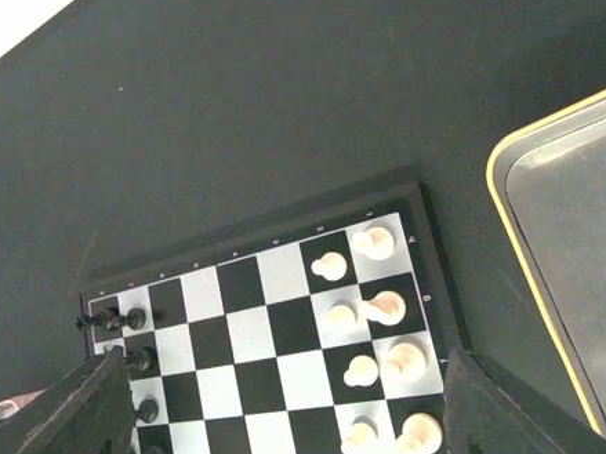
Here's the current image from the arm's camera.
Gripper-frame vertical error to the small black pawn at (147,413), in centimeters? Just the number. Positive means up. -22.6
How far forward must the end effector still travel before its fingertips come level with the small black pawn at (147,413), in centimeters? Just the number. 19.3
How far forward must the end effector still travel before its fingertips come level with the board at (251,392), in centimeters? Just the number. 17.4
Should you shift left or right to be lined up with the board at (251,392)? left
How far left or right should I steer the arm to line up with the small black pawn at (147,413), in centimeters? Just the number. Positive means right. -9.2
